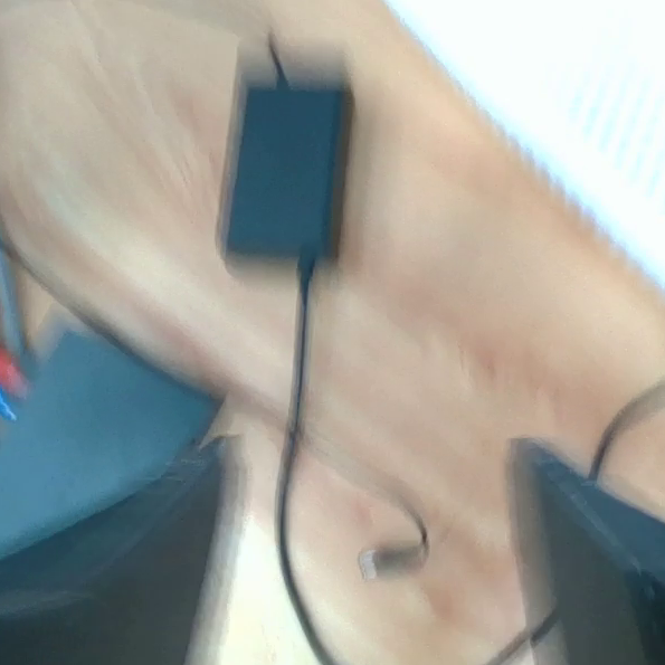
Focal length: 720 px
Operator: 1 inch of clearance, enough for the black plug at (284, 189)? True or false?
Robot: False.
Operator: Need depth of the black plug at (284, 189) from the camera.
Robot: 15 inches.
